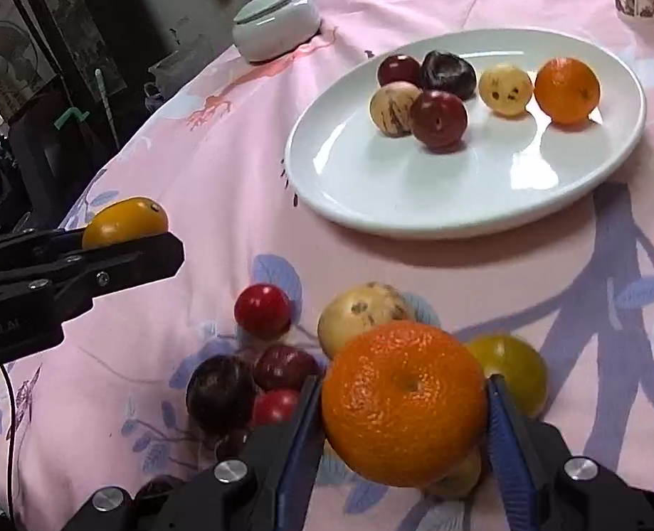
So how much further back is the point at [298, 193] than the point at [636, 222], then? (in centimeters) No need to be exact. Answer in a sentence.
Relative to the point at [636, 222], the point at [298, 193] is further back by 8 centimeters.
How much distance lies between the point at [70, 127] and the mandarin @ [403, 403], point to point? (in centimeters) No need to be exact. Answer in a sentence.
A string stretched from the point at [70, 127] to the mandarin @ [403, 403] would measure 211 centimeters.
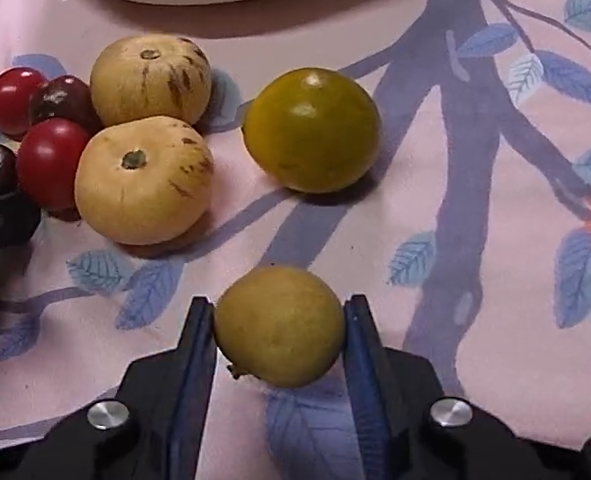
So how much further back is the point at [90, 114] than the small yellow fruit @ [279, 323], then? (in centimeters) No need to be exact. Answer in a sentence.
Relative to the small yellow fruit @ [279, 323], the point at [90, 114] is further back by 8 centimeters.
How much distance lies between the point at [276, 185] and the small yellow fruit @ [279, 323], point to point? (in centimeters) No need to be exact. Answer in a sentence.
A string stretched from the point at [276, 185] to the small yellow fruit @ [279, 323] would measure 8 centimeters.
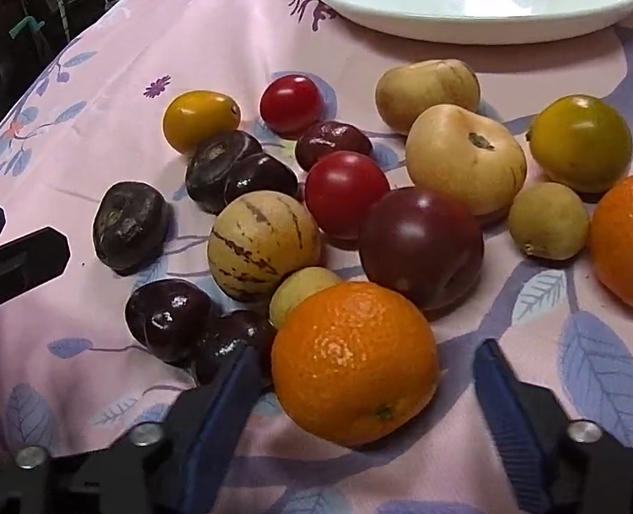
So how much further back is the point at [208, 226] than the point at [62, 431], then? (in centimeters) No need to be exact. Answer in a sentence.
Relative to the point at [62, 431], the point at [208, 226] is further back by 5 centimeters.
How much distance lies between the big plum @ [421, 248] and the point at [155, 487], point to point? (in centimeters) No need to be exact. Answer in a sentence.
A string stretched from the big plum @ [421, 248] to the point at [155, 487] would measure 9 centimeters.
